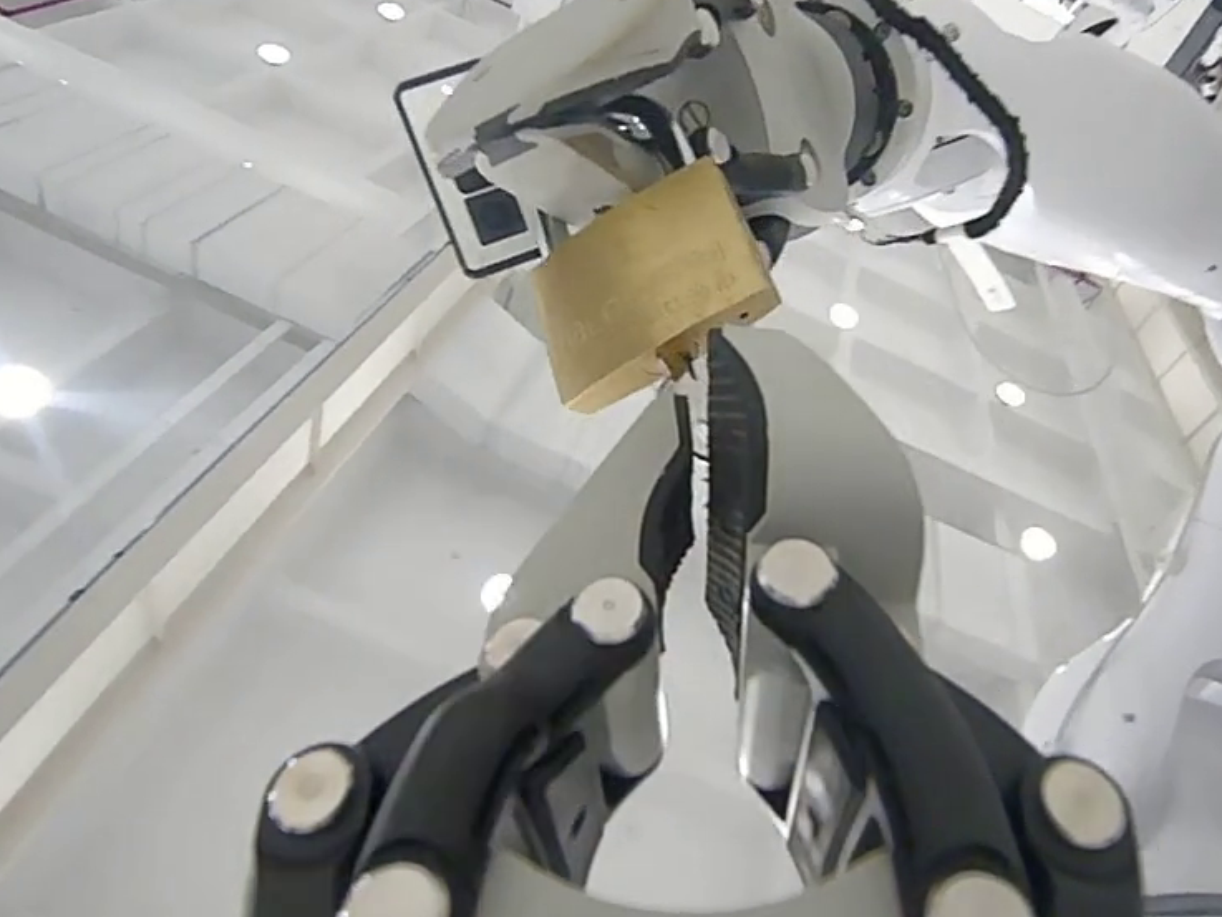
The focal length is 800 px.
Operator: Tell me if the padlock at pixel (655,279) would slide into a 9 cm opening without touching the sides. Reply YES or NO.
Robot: YES
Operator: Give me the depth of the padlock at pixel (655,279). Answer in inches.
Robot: 5.8 in
